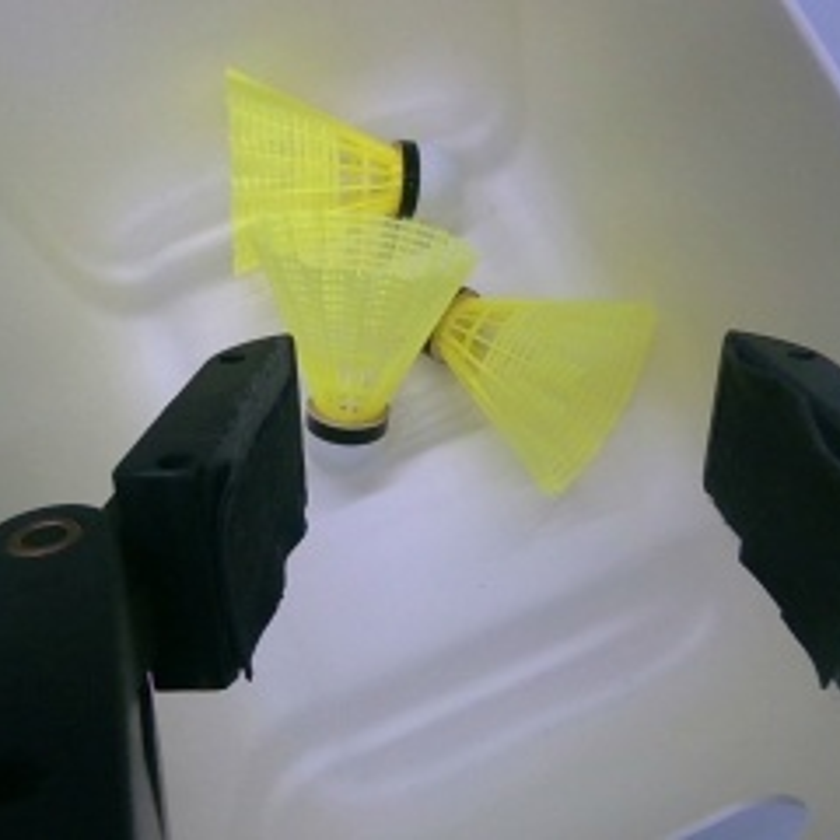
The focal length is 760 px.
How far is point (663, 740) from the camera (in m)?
0.240
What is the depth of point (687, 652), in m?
0.246
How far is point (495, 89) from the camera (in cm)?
27.3
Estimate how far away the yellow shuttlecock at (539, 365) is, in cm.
23.1
